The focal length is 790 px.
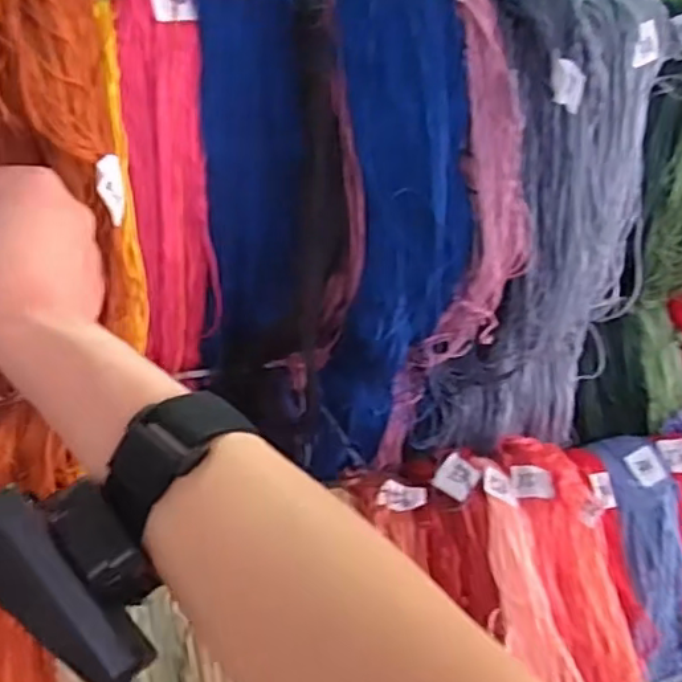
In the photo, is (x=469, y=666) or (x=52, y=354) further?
(x=52, y=354)

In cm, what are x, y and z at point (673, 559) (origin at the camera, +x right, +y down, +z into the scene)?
(21.7, 14.3, 52.0)

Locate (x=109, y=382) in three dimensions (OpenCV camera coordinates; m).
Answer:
(-0.079, 0.014, 0.264)

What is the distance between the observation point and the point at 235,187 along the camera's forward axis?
0.408 m

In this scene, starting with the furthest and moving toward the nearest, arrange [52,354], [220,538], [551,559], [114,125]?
[551,559] > [114,125] > [52,354] > [220,538]

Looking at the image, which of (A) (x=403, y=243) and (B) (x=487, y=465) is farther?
(B) (x=487, y=465)

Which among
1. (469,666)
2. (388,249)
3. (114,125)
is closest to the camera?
(469,666)

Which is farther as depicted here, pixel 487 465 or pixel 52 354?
pixel 487 465

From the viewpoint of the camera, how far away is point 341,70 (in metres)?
0.426

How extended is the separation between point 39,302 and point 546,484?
1.072 ft

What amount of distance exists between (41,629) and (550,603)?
332 mm

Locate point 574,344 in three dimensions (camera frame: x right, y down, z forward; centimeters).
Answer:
(15.5, 0.3, 52.9)

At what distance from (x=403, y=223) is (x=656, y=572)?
0.285 metres

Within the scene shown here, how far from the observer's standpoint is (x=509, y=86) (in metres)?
0.444

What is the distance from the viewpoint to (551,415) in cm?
52.8

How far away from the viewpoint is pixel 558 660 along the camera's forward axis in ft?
1.541

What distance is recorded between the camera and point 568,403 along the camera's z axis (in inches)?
20.88

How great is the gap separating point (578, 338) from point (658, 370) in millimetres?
90

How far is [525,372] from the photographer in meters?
0.524

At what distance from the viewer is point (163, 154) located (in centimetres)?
38.8

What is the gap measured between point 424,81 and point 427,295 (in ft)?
0.380

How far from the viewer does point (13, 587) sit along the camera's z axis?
0.236 m

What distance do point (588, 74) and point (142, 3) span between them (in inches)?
10.20
